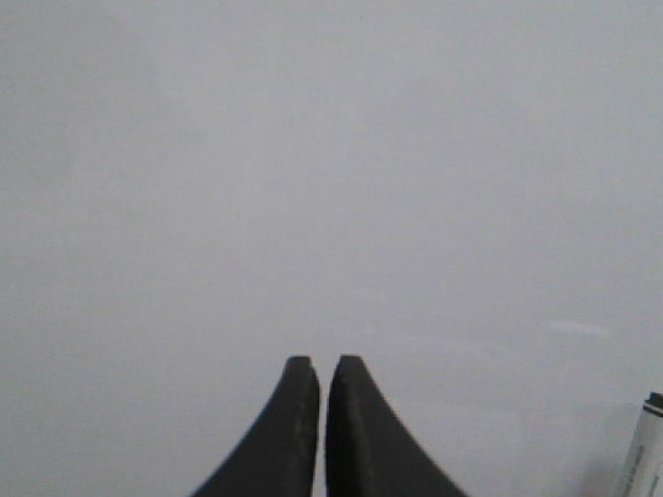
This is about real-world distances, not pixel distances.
Report the point-to-point distance between the spot at [3, 290] and the spot at [216, 340]. About 9.8 centimeters apart.
So how far away from us is the spot at [563, 104] in this picture? Maybe 29.3 centimeters.
So how far away from us is the spot at [592, 298] in this picture? Roughly 30.0 centimeters.
Given 20 centimeters, is the spot at [608, 120] nearer the camera than that? no
